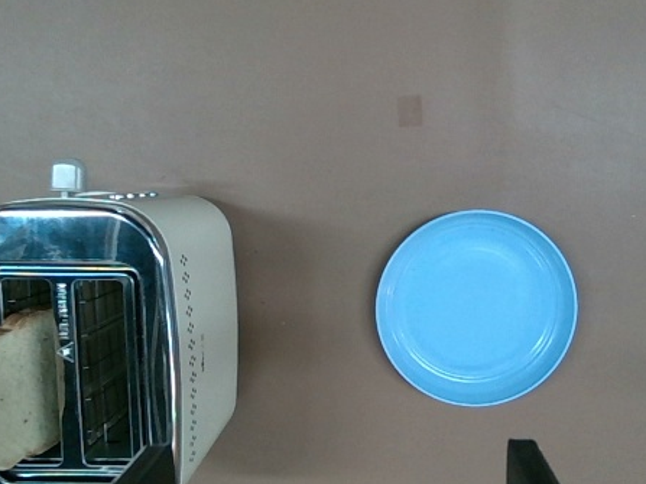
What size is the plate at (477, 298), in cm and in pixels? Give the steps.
Real size ~ 19.8 cm
Edges: (376, 307), (577, 307)
Apparent size = 577 - 376 = 201 px
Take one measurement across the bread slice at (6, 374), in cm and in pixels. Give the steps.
Real size ~ 10.0 cm
Edges: (4, 322), (12, 468)
Apparent size = sqrt((12 - 4)**2 + (468 - 322)**2) = 146 px
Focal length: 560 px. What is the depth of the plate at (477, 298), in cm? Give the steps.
Depth = focal length * real size / apparent size = 560 * 19.8 / 201 = 55.2 cm
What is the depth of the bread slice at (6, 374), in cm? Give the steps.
Depth = focal length * real size / apparent size = 560 * 10.0 / 146 = 38.4 cm
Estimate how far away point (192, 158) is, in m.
0.56
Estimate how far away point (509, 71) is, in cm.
54.5
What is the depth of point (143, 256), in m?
0.39
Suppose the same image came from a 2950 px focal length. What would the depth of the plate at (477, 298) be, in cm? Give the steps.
Depth = focal length * real size / apparent size = 2950 * 19.8 / 201 = 290.6 cm
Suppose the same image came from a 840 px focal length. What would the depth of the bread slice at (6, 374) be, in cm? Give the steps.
Depth = focal length * real size / apparent size = 840 * 10.0 / 146 = 57.5 cm
